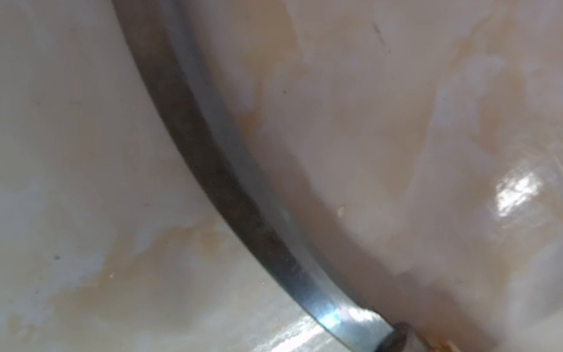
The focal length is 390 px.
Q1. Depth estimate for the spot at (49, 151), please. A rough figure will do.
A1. About 12 cm.

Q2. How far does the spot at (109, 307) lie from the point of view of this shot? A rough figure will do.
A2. About 13 cm.

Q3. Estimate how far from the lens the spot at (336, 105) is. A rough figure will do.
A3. About 10 cm.

